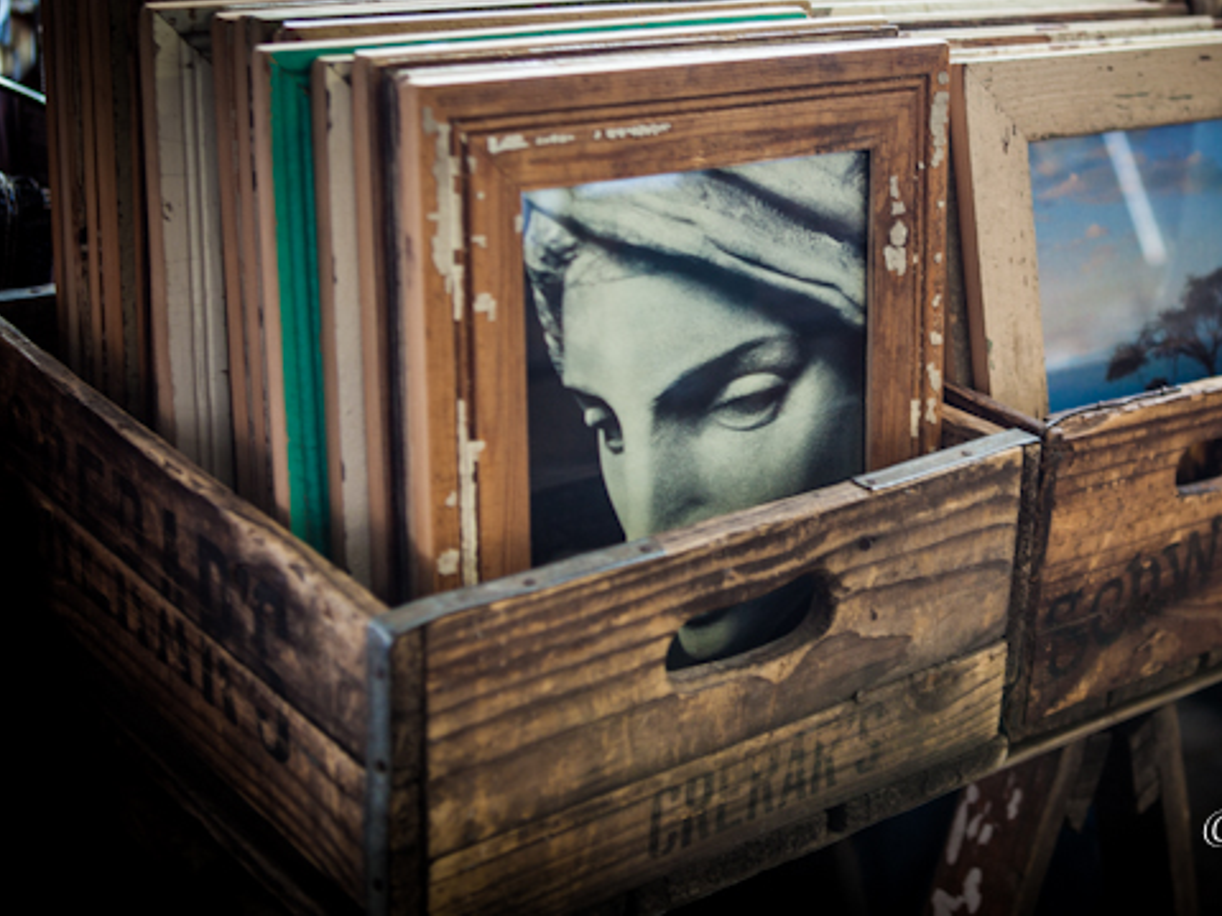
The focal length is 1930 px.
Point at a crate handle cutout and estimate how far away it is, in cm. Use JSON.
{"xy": [751, 628], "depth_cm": 100.1}
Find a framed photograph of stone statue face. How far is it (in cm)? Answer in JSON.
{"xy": [659, 292], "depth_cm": 94.4}
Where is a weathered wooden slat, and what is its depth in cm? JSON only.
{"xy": [618, 628], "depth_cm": 88.9}
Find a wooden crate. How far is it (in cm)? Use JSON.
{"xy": [1202, 537], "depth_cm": 114.9}
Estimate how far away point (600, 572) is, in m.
0.874
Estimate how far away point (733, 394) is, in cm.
98.7
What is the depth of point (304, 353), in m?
0.916
